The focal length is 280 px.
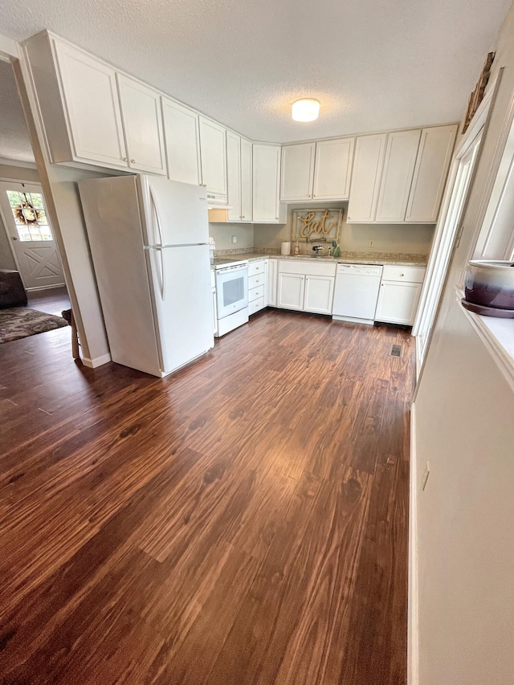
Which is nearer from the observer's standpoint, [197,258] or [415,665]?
[415,665]

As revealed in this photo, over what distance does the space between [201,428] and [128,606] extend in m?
1.00

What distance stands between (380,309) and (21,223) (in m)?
6.81

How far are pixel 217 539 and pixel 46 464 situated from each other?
1156 millimetres

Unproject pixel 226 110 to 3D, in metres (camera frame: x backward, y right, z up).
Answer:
(-2.95, -0.33, 2.46)

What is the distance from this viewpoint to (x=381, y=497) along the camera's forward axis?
1.47 metres

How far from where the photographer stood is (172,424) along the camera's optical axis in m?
2.01

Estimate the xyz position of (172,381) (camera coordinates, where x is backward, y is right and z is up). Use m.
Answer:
(-2.58, -0.78, -0.36)

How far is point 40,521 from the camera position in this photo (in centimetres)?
135

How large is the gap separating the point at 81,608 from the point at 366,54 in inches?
137

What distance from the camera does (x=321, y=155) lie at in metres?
3.84

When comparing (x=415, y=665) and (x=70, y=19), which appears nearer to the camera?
(x=415, y=665)

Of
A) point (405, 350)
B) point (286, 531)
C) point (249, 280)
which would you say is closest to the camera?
point (286, 531)

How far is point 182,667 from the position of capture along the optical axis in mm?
902

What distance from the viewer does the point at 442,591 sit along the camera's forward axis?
76 cm

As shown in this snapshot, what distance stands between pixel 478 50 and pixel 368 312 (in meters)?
2.58

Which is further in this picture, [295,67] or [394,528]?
[295,67]

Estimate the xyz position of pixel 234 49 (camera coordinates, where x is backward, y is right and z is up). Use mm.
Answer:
(-1946, -154, 2046)

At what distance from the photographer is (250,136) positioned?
3.77 m

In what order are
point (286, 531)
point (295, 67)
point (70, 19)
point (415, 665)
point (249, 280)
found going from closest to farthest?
point (415, 665) → point (286, 531) → point (70, 19) → point (295, 67) → point (249, 280)

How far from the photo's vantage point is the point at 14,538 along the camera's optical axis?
4.19 feet

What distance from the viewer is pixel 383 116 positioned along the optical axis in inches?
118

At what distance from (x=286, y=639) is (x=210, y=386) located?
1721 mm
